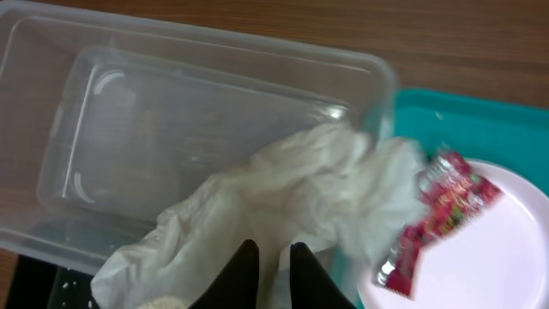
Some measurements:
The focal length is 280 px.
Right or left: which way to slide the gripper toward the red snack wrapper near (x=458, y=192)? right
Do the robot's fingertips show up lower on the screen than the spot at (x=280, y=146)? yes
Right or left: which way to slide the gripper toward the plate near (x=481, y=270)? right
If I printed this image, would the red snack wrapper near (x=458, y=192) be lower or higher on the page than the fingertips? higher
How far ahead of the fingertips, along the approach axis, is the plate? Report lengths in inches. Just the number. 5
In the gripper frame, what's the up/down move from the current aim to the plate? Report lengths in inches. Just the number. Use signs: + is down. 5
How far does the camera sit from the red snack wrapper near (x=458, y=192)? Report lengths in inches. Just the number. 9
